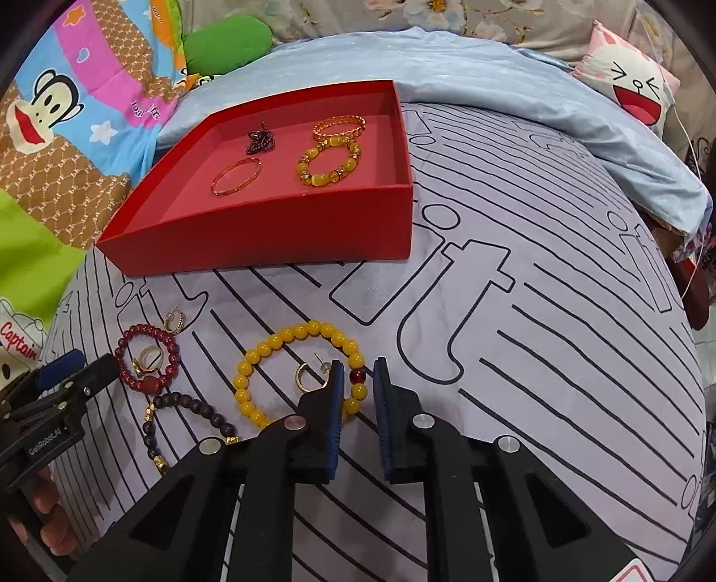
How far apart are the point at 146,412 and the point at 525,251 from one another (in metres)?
0.25

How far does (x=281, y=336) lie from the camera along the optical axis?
13.7 centimetres

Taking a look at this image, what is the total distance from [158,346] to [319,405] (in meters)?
0.13

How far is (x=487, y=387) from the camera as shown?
0.11m

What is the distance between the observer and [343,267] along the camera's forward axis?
0.16 metres

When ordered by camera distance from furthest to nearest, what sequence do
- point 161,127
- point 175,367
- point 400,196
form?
point 161,127 > point 175,367 > point 400,196

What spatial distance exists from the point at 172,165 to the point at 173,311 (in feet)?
0.59

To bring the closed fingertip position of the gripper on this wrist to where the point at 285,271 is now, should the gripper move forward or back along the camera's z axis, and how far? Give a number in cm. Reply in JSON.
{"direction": "forward", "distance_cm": 3.2}

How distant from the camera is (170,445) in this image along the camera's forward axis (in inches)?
4.43

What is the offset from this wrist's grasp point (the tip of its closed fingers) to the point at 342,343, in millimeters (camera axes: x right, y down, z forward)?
(-9, -16, 3)

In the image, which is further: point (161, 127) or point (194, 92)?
point (194, 92)

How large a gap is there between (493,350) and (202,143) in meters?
0.36

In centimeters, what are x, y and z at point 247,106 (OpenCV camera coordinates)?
(-13.9, -24.0, 26.0)

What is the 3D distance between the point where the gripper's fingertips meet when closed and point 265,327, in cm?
5.8

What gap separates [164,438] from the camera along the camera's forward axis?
0.11 meters

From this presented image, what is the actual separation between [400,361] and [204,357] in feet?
0.36

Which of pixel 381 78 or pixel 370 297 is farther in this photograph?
pixel 381 78

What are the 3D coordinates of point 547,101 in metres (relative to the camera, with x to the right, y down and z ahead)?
(0.269, -0.285, 0.248)

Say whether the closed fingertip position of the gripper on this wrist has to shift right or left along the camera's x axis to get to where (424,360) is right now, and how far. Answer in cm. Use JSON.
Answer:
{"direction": "right", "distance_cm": 2.9}

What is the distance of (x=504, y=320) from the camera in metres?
0.13

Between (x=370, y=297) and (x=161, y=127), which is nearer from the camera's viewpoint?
(x=370, y=297)

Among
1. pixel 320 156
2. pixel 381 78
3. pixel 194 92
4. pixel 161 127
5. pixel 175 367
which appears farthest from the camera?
pixel 194 92

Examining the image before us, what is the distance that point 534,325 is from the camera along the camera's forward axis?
125 millimetres

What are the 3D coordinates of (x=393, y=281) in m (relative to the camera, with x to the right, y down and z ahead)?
(0.018, -0.011, 0.149)

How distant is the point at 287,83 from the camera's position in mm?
323

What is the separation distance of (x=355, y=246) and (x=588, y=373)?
0.476 ft

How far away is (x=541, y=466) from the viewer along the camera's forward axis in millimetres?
53
